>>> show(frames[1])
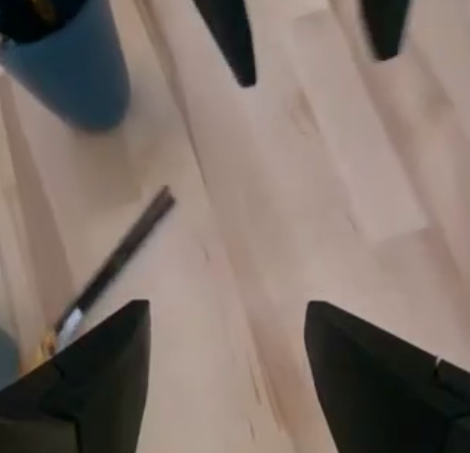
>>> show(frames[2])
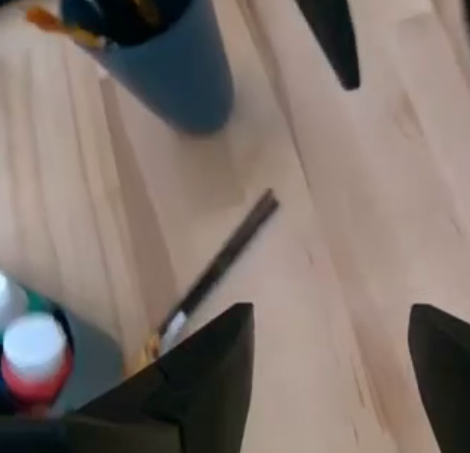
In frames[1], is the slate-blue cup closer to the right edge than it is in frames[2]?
no

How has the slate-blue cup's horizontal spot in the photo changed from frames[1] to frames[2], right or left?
right

